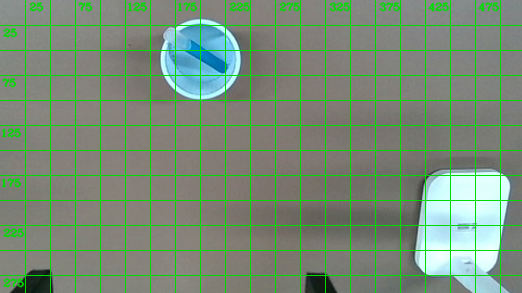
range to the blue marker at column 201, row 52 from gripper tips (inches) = 15.0
